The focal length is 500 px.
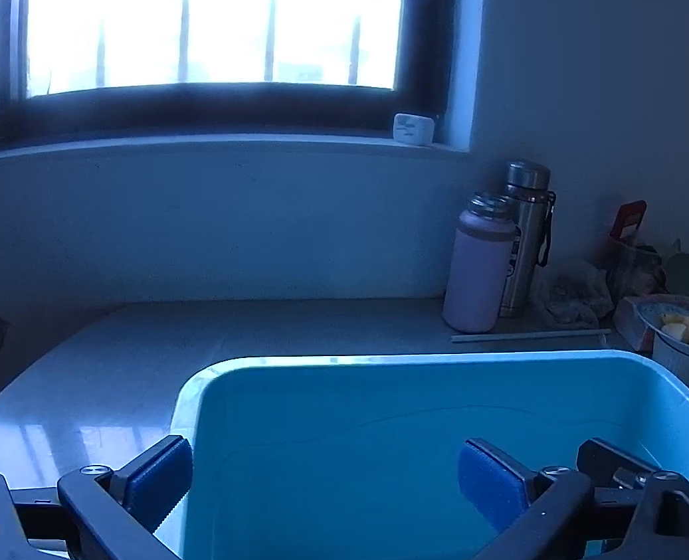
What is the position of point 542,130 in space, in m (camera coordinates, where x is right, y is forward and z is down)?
(0.289, 0.670, -0.224)

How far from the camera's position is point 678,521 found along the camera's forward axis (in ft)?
0.242

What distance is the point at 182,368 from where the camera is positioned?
531 millimetres

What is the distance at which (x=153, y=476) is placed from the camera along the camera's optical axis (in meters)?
0.103

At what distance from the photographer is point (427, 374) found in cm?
26.7

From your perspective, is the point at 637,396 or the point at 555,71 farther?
the point at 555,71

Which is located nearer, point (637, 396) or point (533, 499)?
point (533, 499)

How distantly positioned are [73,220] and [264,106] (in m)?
0.331

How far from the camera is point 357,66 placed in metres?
0.776

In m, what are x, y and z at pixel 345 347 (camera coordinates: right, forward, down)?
(0.002, 0.600, 0.081)

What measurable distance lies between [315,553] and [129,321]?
43.6 centimetres

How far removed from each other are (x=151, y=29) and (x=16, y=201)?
1.115ft

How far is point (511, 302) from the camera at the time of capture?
69.1 cm

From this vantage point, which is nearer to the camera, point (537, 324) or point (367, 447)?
point (367, 447)

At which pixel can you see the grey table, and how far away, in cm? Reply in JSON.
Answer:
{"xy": [121, 370], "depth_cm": 51.4}

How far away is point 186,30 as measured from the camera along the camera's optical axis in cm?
69.6

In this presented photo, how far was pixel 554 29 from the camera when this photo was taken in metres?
0.613

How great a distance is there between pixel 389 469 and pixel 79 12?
790 millimetres

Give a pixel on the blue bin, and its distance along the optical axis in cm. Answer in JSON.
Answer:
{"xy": [467, 359], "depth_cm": 27.2}
